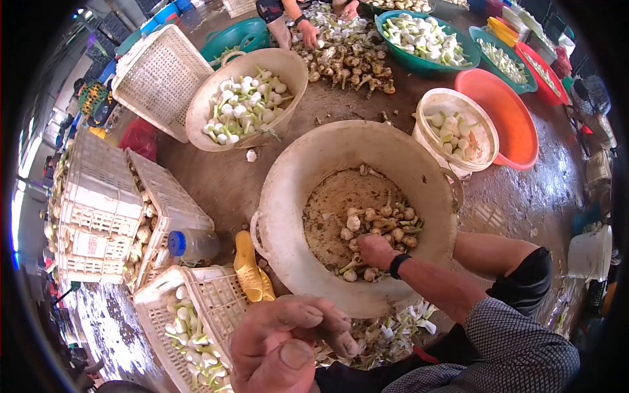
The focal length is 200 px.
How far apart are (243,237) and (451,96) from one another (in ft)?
2.745

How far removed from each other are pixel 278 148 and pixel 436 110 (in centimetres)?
59.8

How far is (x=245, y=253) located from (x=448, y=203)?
64.7 cm

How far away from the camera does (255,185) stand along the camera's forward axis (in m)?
0.725

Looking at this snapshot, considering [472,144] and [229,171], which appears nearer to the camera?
[472,144]

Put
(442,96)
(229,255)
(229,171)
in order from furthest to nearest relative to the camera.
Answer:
(229,171), (229,255), (442,96)

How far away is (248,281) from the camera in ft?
1.852

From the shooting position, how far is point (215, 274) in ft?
1.689

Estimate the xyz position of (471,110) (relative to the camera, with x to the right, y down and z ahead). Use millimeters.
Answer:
(483, -295, 454)

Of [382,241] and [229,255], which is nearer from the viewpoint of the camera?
[382,241]

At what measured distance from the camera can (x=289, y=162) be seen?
1.870ft

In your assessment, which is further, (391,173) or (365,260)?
(391,173)

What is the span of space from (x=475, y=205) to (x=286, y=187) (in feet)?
2.325

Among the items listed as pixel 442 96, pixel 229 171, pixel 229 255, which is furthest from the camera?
pixel 229 171

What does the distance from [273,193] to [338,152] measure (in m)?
0.244

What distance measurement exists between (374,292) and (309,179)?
1.328ft

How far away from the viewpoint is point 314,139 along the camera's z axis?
1.850 ft

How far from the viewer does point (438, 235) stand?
0.506m

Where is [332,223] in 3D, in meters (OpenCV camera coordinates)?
(0.041, 0.067, 0.653)

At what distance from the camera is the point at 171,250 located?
1.502 ft

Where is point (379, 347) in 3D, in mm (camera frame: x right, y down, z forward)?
(169, 410, 445)

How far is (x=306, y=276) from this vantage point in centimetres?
53.2

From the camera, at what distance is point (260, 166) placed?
73.6 cm
